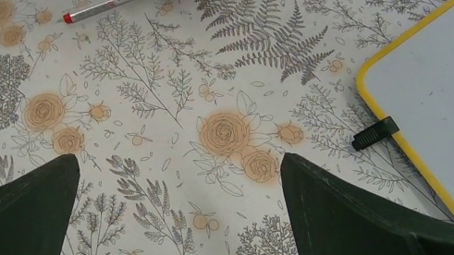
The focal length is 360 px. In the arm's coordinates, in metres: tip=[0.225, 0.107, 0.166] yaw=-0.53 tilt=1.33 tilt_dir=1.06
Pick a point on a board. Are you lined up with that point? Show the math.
Board: at (419, 81)
Where the gripper would land if lowered vertically: (198, 225)
Offset right in the picture ≈ 0.170 m
Offset up in the picture ≈ 0.093 m
Picture right, in the arm's axes = (cos(yaw), sin(yaw)) = (cos(-0.53), sin(-0.53)) = (0.863, -0.506)
Picture up, in the arm's axes = (-sin(yaw), cos(yaw)) = (0.506, 0.863)
Move = offset right × picture right + offset up × picture up = 0.170 × (0.863, -0.506) + 0.093 × (0.506, 0.863) = (0.194, -0.006) m
Target = tip + move = (0.225, 0.107) + (0.194, -0.006) = (0.419, 0.101) m
Length of the move = √(0.194² + (-0.006)²) = 0.194 m
Lined up (within 0.02 m)? 0.194 ≥ 0.02, so no
